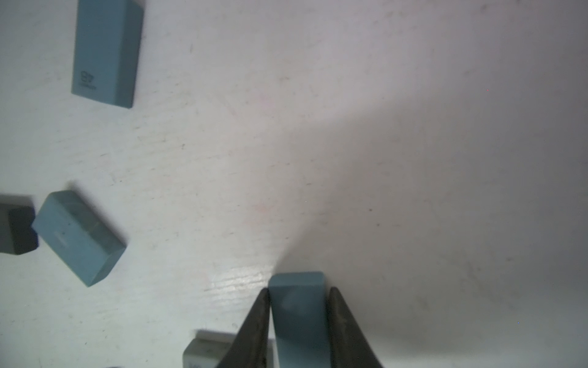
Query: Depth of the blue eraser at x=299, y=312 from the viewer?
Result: 3.3 in.
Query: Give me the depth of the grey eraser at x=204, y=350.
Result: 3.8 in.
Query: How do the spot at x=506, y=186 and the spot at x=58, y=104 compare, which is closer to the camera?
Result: The spot at x=506, y=186.
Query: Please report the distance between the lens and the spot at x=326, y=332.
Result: 3.3 in.
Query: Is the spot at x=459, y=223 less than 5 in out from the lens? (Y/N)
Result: Y.
